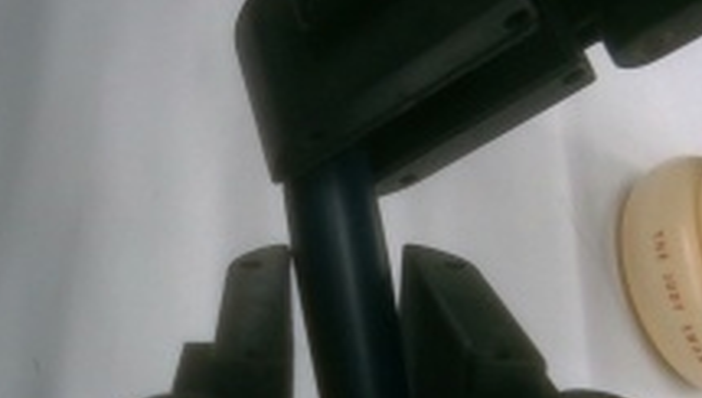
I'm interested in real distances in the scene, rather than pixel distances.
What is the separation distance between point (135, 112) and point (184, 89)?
0.016 metres

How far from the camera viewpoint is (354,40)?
8.5 cm

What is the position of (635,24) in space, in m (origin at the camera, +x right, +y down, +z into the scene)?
(0.036, -0.022, 0.096)

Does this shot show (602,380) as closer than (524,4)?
No

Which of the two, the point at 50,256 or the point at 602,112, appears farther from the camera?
the point at 602,112

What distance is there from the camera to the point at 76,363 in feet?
0.459

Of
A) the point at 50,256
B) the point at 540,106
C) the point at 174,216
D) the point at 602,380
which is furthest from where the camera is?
the point at 602,380

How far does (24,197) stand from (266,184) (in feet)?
0.211

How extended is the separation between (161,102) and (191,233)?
0.110ft

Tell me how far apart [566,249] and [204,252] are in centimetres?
15.7

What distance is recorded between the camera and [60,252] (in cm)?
14.5

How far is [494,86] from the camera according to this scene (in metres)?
0.096

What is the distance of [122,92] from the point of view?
167 millimetres

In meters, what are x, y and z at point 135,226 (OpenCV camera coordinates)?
(-0.049, 0.006, 0.158)

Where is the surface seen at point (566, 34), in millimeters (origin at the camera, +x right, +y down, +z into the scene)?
(27, -21, 95)

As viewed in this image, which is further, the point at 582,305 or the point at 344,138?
the point at 582,305

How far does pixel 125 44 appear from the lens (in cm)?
17.2

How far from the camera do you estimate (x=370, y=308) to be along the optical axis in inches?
3.27

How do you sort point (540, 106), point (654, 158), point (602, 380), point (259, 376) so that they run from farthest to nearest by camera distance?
point (654, 158) → point (602, 380) → point (540, 106) → point (259, 376)

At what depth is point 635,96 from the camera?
13.93 inches

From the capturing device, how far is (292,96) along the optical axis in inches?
3.08

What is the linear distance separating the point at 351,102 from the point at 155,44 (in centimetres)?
11.2

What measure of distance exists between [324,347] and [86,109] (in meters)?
0.103
